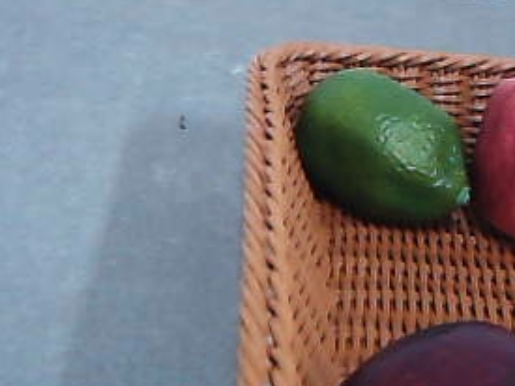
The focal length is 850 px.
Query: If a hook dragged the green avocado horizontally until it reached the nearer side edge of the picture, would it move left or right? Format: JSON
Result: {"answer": "right"}
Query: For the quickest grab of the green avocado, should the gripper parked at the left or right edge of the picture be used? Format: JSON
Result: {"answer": "right"}
